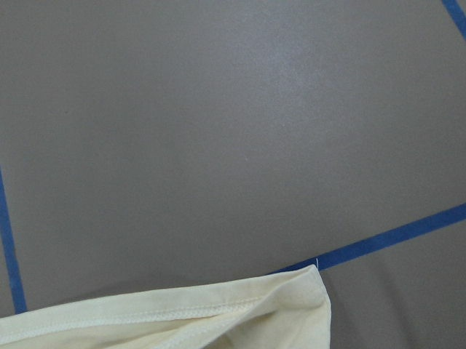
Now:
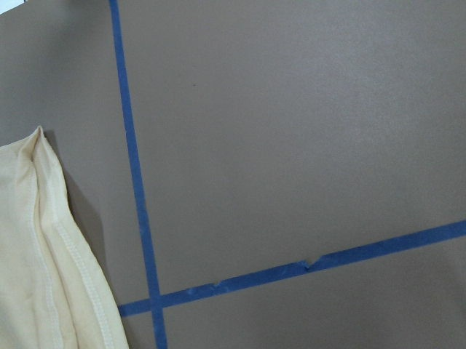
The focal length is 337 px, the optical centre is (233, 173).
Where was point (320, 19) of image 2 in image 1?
[199, 39]
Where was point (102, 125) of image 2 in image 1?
out of view
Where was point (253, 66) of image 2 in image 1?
[130, 90]
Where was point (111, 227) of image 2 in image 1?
out of view
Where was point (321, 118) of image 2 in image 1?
[202, 148]
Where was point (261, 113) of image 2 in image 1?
[140, 143]
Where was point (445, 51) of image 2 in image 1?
[319, 76]
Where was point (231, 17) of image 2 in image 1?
[106, 33]
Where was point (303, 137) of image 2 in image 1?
[185, 169]
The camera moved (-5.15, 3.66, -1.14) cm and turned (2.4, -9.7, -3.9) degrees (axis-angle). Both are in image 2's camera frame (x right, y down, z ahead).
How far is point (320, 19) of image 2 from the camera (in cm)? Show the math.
Match in image 1: (199, 39)
Lens distortion: small
Corrected for the turn = (199, 39) rotated by (-2.4, 9.7, 3.9) degrees = (265, 55)
Parallax in x = 265 - 320 = -55 px
Pixels from centre = 265 - 233 = 32 px
Depth = (focal length * move right - pixels from centre * move ahead) / parallax = (337 * (-5.15) - 32 * (-1.14)) / (-55) = (-1735.55 - (-36.48)) / (-55) = -1699.07 / (-55) = 30.9 cm
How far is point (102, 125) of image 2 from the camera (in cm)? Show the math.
Match in image 1: out of view, so can't triangulate
Depth ~ 34.6 cm
